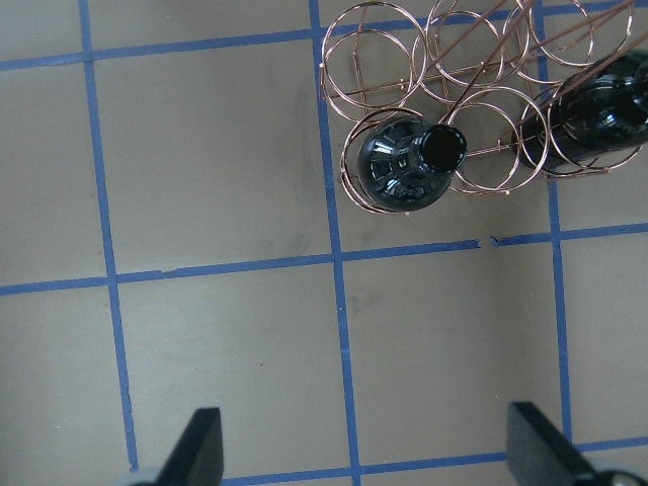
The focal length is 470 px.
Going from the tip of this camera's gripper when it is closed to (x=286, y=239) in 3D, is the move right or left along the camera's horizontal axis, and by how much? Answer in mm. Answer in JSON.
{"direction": "left", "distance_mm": 59}

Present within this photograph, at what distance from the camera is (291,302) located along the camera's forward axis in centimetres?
51.1

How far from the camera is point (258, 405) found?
1.698ft

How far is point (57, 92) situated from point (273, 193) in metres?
0.25

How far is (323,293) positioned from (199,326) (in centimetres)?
14.0

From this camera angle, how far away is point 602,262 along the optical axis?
20.11 inches

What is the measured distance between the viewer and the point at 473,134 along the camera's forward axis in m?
0.50

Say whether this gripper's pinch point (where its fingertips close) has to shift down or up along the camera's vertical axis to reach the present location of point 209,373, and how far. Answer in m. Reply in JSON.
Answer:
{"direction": "down", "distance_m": 0.086}

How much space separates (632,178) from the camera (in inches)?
19.90

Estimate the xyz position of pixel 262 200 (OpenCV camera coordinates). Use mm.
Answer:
(-73, -43, 505)

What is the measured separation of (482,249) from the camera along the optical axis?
50.9cm

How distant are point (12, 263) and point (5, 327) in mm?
71

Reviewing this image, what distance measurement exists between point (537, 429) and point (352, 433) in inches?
16.85

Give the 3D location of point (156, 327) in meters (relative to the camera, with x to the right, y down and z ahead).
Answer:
(-0.190, 0.095, 0.512)

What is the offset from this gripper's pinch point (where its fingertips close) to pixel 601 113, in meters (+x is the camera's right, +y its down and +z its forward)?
(0.189, -0.153, 0.184)

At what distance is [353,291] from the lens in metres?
0.51

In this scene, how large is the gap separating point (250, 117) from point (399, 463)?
41.4 cm

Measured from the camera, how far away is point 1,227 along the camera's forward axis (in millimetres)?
504

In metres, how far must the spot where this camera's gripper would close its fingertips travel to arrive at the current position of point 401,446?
0.41

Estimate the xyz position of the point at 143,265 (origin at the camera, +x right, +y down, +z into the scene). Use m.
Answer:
(-0.203, 0.028, 0.508)

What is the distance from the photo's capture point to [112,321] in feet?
1.68

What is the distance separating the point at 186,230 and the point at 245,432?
0.23 meters
